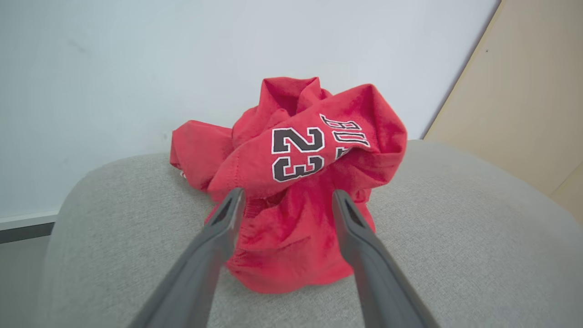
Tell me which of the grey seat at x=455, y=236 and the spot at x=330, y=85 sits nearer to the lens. grey seat at x=455, y=236
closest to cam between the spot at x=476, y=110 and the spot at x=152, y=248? spot at x=152, y=248
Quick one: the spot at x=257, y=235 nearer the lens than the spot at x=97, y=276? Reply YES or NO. YES.
